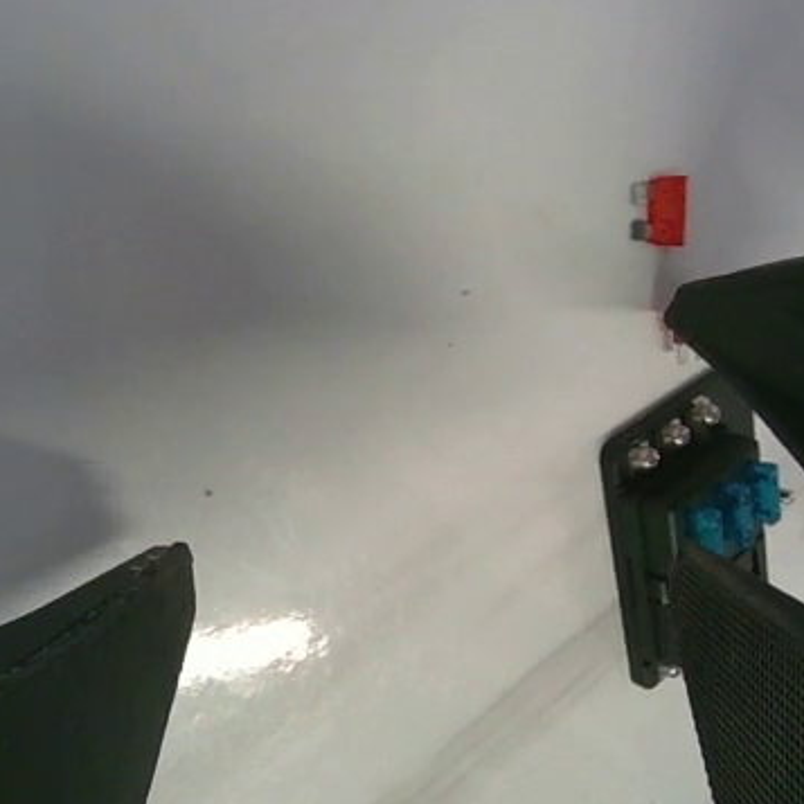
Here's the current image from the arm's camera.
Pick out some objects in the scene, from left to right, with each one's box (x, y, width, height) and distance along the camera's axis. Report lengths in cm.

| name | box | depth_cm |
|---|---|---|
| black plastic holder | [599, 372, 169, 317] | 24.9 |
| silver metal bolt | [626, 441, 34, 32] | 24.1 |
| red fuse | [631, 173, 58, 75] | 23.4 |
| blue plastic connector | [721, 482, 38, 72] | 24.1 |

